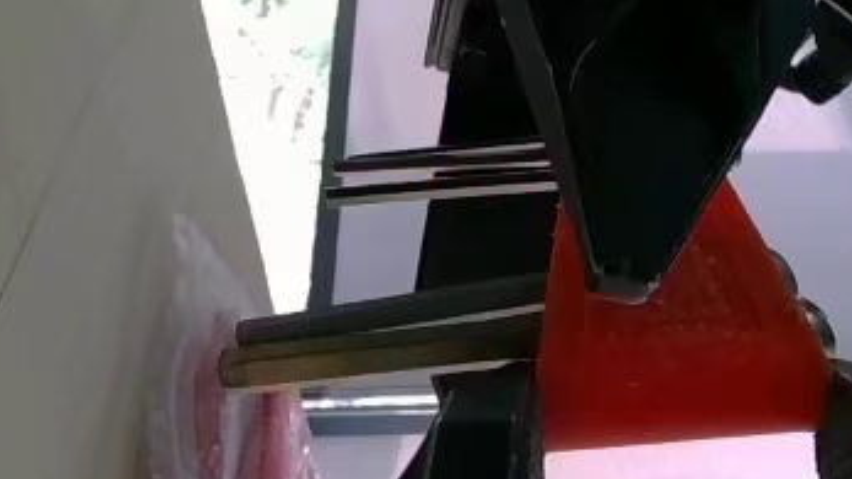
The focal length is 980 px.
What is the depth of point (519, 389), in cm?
9.0
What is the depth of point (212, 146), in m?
0.599
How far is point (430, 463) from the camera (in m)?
0.076
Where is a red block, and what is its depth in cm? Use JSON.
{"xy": [686, 345], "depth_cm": 9.6}
